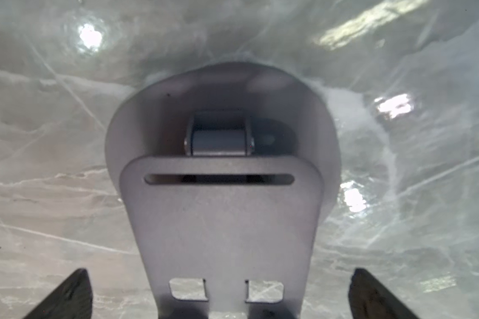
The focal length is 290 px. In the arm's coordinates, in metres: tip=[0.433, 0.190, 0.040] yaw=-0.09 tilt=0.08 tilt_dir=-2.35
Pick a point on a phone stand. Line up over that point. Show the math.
Phone stand: pixel (219, 226)
Where the gripper would land: (223, 259)
Gap right in the picture ≈ -0.001 m
Gap up in the picture ≈ 0.016 m
Picture right, in the arm's axes = (cos(yaw), sin(yaw)) = (cos(-0.09), sin(-0.09)) = (0.996, -0.090)
Picture up, in the arm's axes = (-sin(yaw), cos(yaw)) = (0.090, 0.996)
Move = gap right · picture right + gap up · picture up = -0.001 · (0.996, -0.090) + 0.016 · (0.090, 0.996) = (0.000, 0.016) m
Target = tip + move = (0.433, 0.190) + (0.000, 0.016) = (0.433, 0.206) m
Distance to move = √(0.000² + 0.016²) = 0.016 m
Lined up before the move (within 0.02 m)? 0.016 < 0.02, so yes
